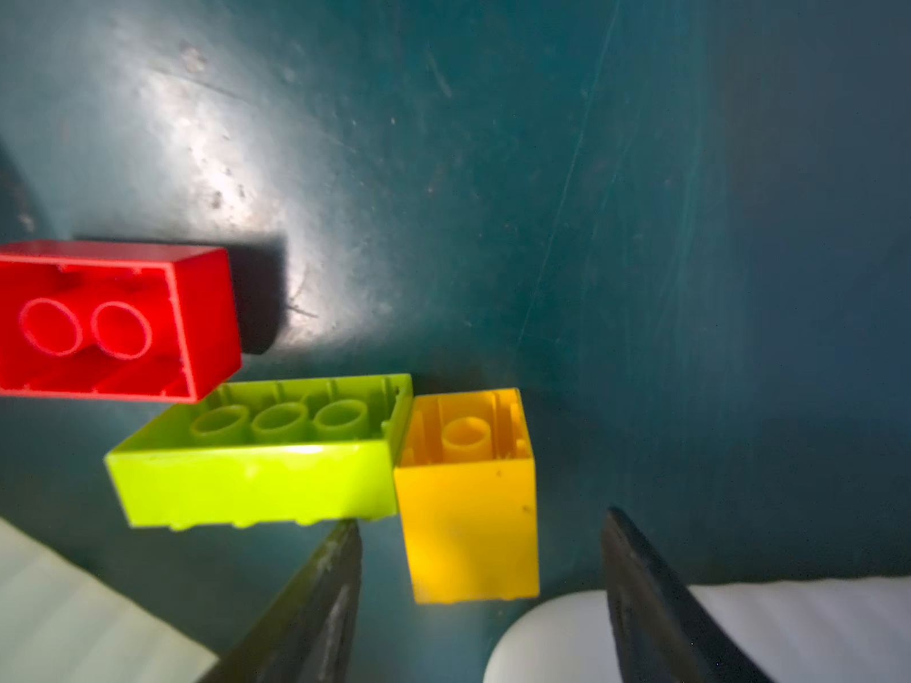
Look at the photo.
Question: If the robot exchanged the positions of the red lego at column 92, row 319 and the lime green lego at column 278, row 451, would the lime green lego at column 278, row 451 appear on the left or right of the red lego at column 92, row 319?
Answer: left

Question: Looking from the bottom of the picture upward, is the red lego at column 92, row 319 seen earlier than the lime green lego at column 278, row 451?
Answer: no

